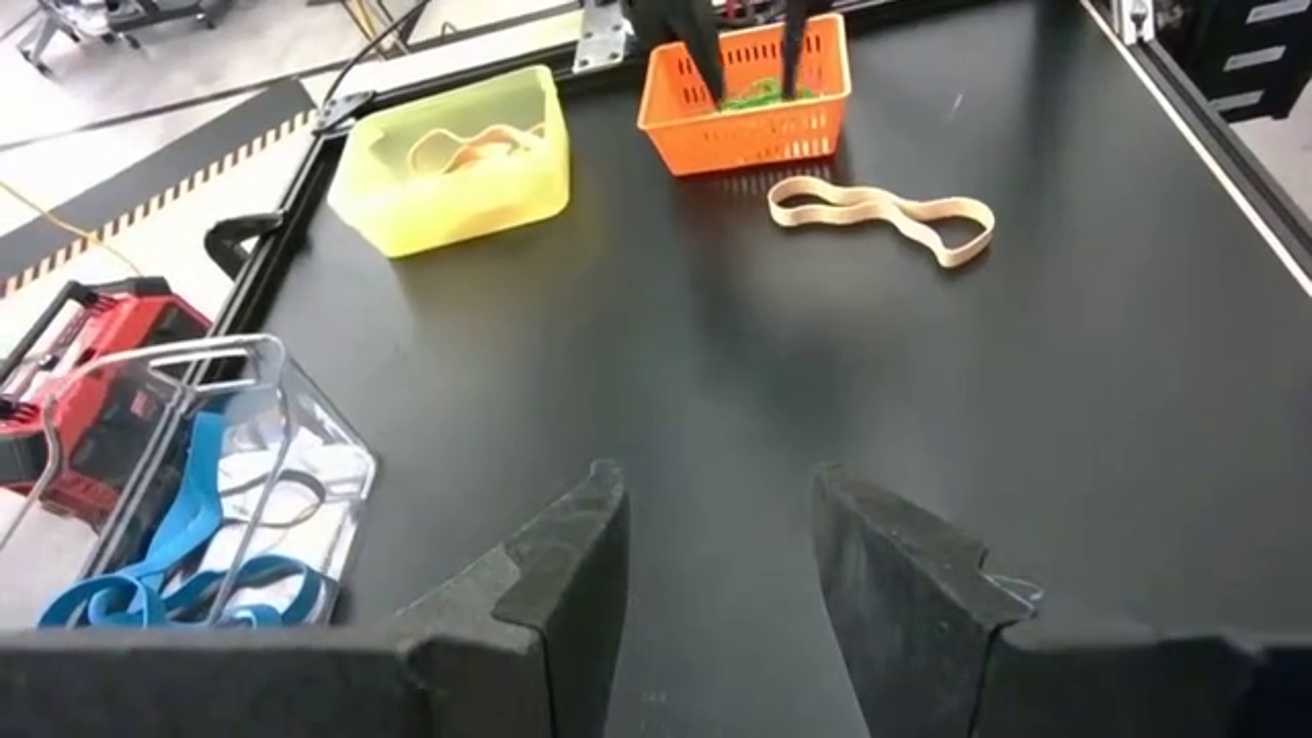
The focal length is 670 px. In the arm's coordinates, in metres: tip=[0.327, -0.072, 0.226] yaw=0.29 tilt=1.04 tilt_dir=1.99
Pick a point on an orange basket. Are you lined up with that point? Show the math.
Orange basket: pixel (708, 142)
Spot straight below the gripper: below the picture
Offset right in the picture ≈ -0.016 m
Offset up in the picture ≈ 0.395 m
Picture right, in the arm's axes = (cos(yaw), sin(yaw)) = (cos(0.29), sin(0.29)) = (0.958, 0.286)
Picture up, in the arm's axes = (-sin(yaw), cos(yaw)) = (-0.286, 0.958)
Move = offset right × picture right + offset up × picture up = -0.016 × (0.958, 0.286) + 0.395 × (-0.286, 0.958) = (-0.128, 0.374) m
New position = tip + move = (0.327, -0.072) + (-0.128, 0.374) = (0.199, 0.302) m
Length of the move = √((-0.128)² + 0.374²) = 0.395 m
Lined up (within 0.02 m)? 0.395 ≥ 0.02, so no
